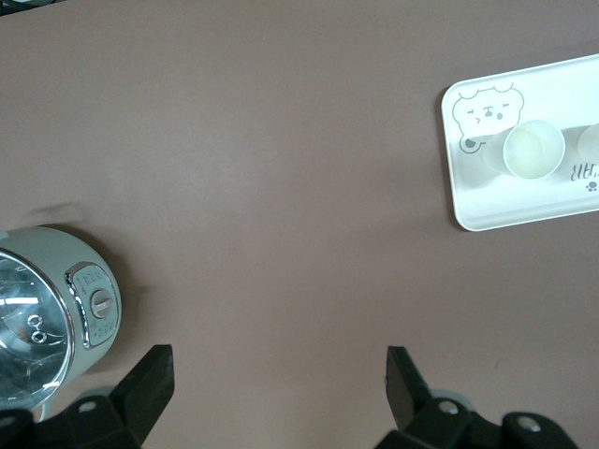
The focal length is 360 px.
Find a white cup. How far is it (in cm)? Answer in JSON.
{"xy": [529, 150], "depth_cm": 48.5}
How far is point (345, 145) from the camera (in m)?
0.548
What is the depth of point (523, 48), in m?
0.516
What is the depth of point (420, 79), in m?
0.529
